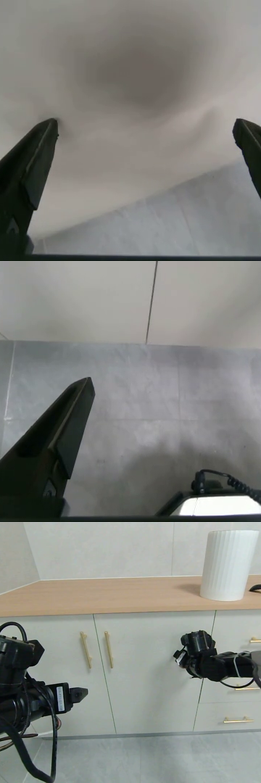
Prompt: Given point (184,393) and point (27,309), return the one farther from the camera.
Response: point (184,393)

Prompt: distance from camera to point (145,395)? In cm, please.
Response: 75.6

Prompt: Looking at this photo, what's the depth of the grey floor @ (172,420)? In cm, please.
Response: 75.4

Prompt: Now determine: point (170,449) or point (77,319), which is farther from the camera?
Response: point (170,449)

Prompt: Is point (177,406) at less than 100 centimetres from the camera? Write 1 for yes and 0 for no.
Response: 1

